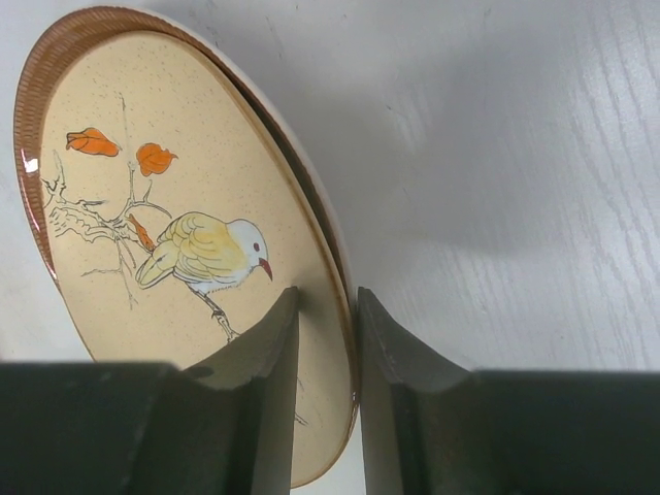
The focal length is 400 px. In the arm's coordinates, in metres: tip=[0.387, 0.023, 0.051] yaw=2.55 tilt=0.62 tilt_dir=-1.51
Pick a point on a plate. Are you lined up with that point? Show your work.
Plate: at (177, 208)
Spot straight below the gripper: (327, 300)
Offset right in the image ≈ -0.074 m
Offset up in the image ≈ 0.025 m
Image right, in the arm's axes = (cos(yaw), sin(yaw)) = (cos(2.55), sin(2.55)) = (-0.830, 0.558)
Image up, in the arm's axes = (-sin(yaw), cos(yaw)) = (-0.558, -0.830)
Move = offset right · image right + offset up · image up = -0.074 · (-0.830, 0.558) + 0.025 · (-0.558, -0.830) = (0.047, -0.062) m
New position = tip + move = (0.387, 0.023) + (0.047, -0.062) = (0.434, -0.039) m
Length of the move = √(0.047² + (-0.062)²) = 0.078 m
Lined up (within 0.02 m)? 0.078 ≥ 0.02, so no
